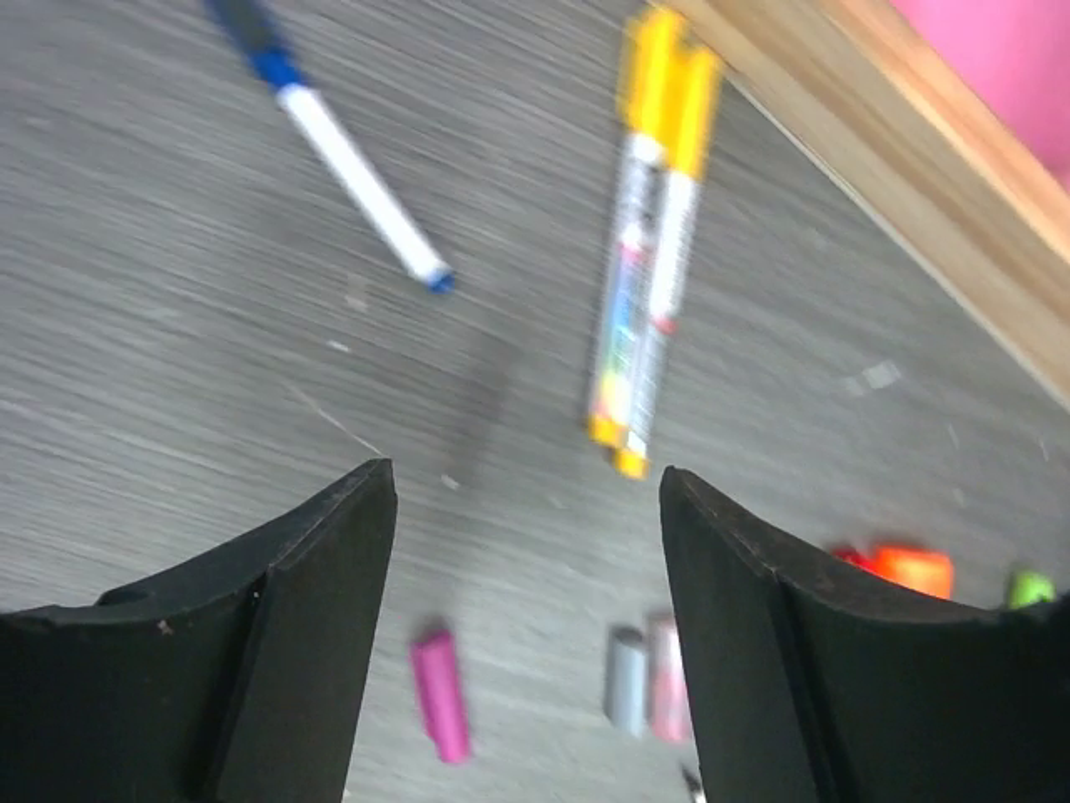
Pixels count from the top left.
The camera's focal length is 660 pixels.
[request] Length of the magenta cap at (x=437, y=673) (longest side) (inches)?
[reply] 1.6 in end to end.
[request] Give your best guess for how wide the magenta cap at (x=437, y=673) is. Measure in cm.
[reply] Something like 1.4 cm.
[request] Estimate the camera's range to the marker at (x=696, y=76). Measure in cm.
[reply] About 21.2 cm from the camera.
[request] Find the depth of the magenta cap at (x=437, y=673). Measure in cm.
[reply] Around 20.7 cm.
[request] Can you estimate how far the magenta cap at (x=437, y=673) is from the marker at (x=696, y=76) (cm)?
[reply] approx 21.0 cm
